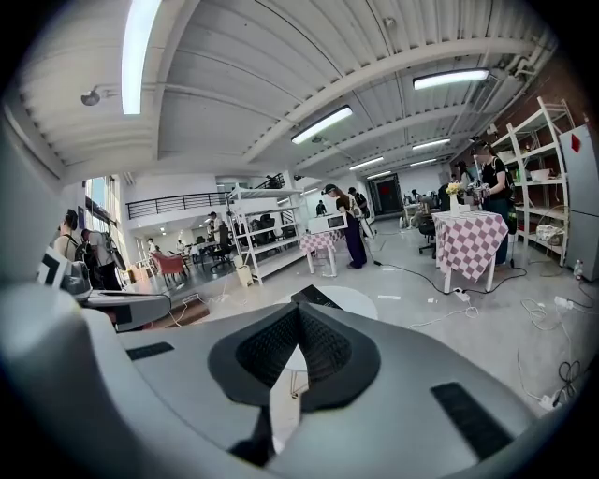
How far away does the phone seen at [314, 296] sit from the point where this was shot?

54 centimetres

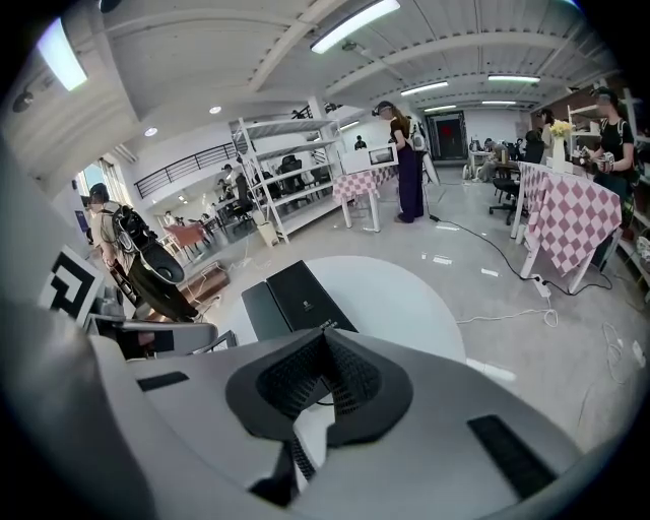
How far away does the phone seen at [295, 297] sit from the point where this was shot?

22 centimetres

